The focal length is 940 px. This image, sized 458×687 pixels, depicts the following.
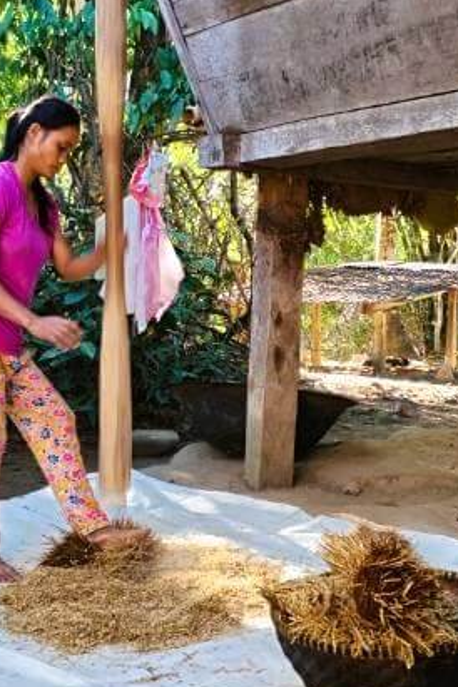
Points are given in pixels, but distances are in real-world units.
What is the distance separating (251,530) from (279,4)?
7.08ft

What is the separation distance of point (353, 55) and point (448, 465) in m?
2.28

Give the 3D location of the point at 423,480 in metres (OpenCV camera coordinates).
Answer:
(0.95, 0.67, 4.70)

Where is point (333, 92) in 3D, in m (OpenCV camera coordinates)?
(0.42, -1.02, 3.80)

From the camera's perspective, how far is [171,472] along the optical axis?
4.90m

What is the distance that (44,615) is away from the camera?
2.79 m

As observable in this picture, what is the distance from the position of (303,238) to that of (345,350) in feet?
29.1

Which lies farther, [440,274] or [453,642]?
[440,274]

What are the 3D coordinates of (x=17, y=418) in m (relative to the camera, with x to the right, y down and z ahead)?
(-0.76, 0.27, 3.34)

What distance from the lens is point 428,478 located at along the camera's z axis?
186 inches

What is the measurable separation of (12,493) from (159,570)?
175 cm

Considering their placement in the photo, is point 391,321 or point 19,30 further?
point 391,321

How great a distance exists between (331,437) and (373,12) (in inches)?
136

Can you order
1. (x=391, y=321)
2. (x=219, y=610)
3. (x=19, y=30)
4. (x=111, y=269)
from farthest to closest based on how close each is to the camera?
(x=391, y=321) → (x=19, y=30) → (x=111, y=269) → (x=219, y=610)

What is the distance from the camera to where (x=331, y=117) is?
3828mm

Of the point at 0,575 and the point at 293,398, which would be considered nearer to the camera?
the point at 0,575

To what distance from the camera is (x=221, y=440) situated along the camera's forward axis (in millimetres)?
5225

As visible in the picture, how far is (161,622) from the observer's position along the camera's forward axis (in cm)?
278

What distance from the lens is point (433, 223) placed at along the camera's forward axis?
565cm

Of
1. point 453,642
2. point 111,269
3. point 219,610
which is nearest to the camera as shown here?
point 453,642

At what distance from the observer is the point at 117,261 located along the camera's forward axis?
349cm

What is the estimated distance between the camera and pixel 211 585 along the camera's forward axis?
3.11m

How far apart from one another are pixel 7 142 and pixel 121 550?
1.49m
